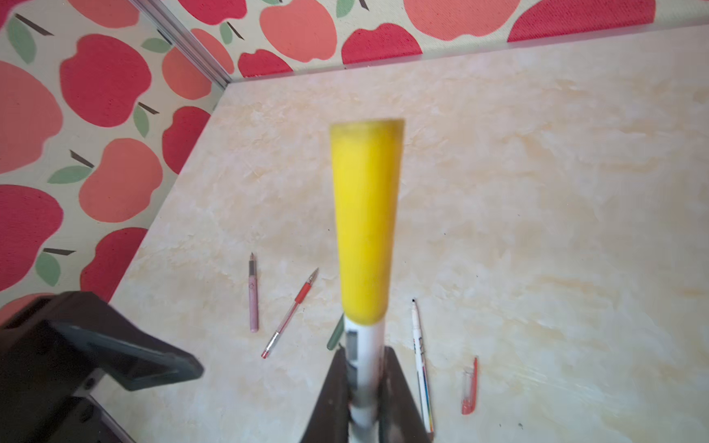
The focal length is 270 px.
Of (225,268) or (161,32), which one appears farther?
(161,32)

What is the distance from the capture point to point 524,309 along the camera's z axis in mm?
299

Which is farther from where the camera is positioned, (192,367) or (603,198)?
(603,198)

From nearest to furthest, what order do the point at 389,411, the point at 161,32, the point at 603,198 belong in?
1. the point at 389,411
2. the point at 603,198
3. the point at 161,32

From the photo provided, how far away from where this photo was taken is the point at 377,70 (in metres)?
0.533

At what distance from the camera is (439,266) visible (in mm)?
352

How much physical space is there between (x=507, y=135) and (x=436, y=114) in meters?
0.116

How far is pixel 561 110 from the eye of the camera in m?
0.355

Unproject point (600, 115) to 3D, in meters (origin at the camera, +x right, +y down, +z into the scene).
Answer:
(0.317, -0.128, 0.333)

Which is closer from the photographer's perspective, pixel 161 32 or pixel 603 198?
pixel 603 198

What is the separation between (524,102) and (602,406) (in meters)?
0.348

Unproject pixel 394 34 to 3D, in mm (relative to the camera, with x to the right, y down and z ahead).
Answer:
(80, -344, 514)

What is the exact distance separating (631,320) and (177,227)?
74.6 cm

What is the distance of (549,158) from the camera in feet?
1.119

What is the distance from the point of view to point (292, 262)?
1.480 feet

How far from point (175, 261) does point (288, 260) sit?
0.280m

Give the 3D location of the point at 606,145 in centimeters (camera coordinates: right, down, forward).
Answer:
(30.9, -8.8, 31.9)

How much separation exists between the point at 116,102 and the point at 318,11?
490 millimetres

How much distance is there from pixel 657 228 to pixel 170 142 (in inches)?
36.85

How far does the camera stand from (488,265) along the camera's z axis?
1.079 ft

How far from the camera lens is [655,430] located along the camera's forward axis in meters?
0.232

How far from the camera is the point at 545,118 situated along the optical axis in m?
0.360

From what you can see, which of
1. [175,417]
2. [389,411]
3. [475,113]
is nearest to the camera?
[389,411]
